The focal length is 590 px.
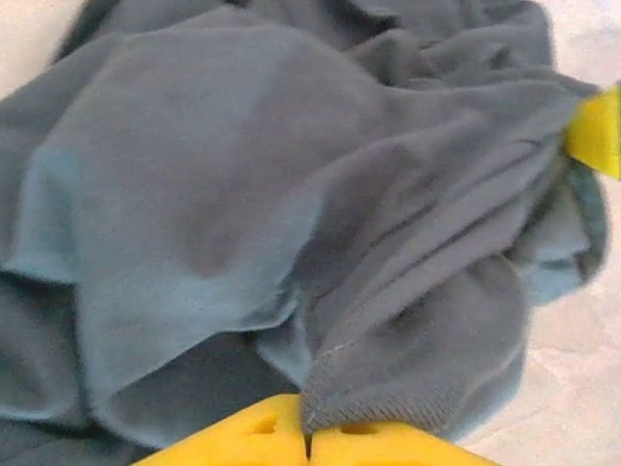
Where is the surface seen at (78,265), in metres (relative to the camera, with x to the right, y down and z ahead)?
(-0.061, 0.008, 0.154)

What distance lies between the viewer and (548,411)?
0.323m

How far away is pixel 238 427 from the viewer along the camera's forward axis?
0.080 meters

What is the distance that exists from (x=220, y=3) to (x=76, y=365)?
152 millimetres

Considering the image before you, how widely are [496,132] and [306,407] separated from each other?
4.53 inches

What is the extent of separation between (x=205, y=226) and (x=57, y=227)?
0.136 feet

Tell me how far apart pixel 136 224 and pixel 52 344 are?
42mm

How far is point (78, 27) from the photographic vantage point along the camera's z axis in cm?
21.9

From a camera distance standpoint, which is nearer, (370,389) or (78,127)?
(370,389)

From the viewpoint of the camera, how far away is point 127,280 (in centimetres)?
15.2

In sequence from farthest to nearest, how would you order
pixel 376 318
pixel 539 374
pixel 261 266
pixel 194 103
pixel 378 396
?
pixel 539 374 > pixel 194 103 > pixel 261 266 > pixel 376 318 > pixel 378 396

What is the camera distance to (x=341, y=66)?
19.3 centimetres

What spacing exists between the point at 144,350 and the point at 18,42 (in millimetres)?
151

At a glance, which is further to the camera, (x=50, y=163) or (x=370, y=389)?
(x=50, y=163)

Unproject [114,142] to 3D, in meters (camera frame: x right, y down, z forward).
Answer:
(-0.054, -0.025, 0.161)

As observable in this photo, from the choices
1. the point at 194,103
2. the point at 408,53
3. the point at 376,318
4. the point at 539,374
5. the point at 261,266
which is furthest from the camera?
the point at 539,374

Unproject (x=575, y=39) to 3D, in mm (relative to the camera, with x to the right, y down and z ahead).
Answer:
(225, -164, 490)

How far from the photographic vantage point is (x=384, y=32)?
0.947 ft

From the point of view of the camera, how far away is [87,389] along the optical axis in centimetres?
16.6

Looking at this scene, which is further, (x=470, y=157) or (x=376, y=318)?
(x=470, y=157)

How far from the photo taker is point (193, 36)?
183 mm

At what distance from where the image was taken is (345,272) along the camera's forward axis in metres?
0.147

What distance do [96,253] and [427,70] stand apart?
0.668ft
